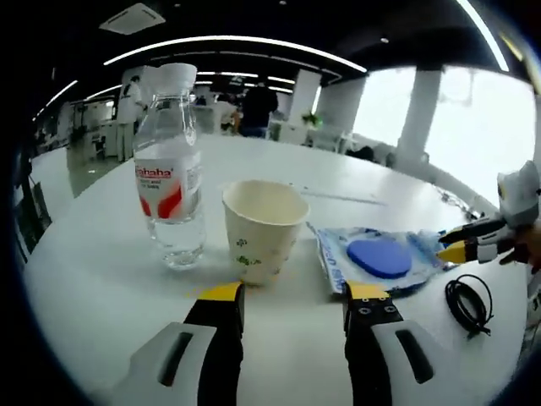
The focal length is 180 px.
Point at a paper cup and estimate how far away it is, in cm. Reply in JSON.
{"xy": [265, 211], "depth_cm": 16.7}
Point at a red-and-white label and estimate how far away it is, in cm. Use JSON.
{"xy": [167, 182], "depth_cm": 10.1}
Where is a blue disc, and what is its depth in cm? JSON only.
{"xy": [384, 258], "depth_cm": 20.6}
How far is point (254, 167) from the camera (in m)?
0.451
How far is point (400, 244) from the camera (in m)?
0.244
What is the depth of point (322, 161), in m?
0.682
